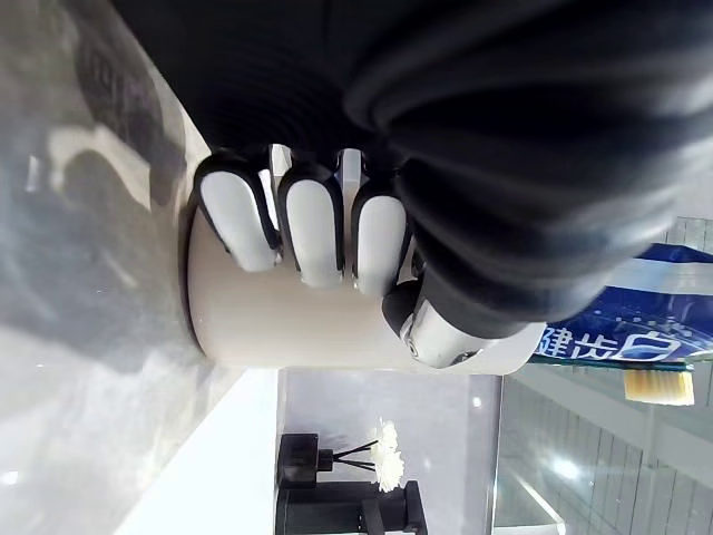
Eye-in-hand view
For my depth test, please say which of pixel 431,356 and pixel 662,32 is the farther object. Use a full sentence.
Comparing pixel 431,356 with pixel 662,32, the object at greater depth is pixel 431,356.
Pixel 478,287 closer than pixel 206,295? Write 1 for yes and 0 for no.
1
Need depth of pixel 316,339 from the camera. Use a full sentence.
By my estimate, pixel 316,339 is 13.6 centimetres from the camera.
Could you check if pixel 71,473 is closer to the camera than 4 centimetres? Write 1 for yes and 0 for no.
0
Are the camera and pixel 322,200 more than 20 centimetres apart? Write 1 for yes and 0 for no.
0
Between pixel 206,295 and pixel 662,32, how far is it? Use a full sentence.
Pixel 662,32 and pixel 206,295 sit about 13.7 centimetres from each other.
